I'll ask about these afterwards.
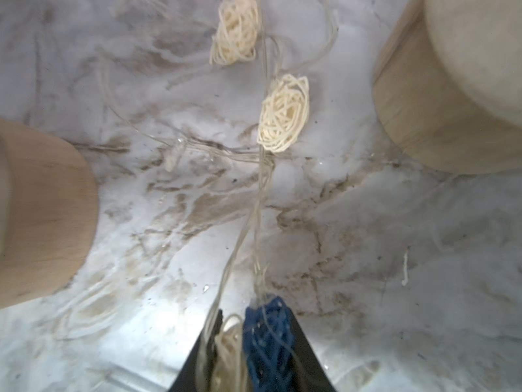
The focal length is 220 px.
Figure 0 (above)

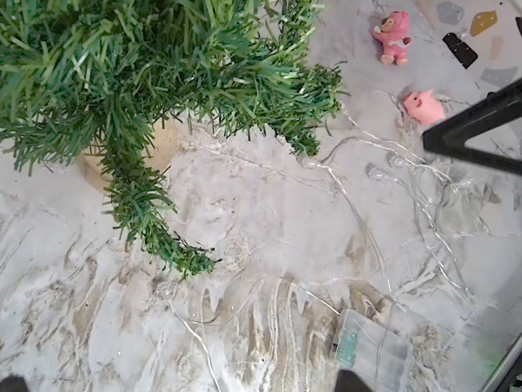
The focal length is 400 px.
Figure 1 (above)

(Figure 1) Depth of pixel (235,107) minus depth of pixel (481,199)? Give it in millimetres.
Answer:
-349 mm
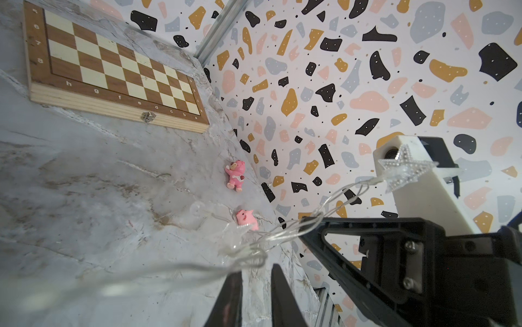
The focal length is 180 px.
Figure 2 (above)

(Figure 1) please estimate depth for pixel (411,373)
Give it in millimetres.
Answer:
472 mm
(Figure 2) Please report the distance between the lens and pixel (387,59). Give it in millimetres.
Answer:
367 mm
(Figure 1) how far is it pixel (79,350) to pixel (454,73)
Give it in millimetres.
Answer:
592 mm
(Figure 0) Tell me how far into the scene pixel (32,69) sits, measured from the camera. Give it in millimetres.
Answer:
160 mm
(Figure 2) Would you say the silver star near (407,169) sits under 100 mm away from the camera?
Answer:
no
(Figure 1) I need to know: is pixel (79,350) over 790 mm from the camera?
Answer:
no
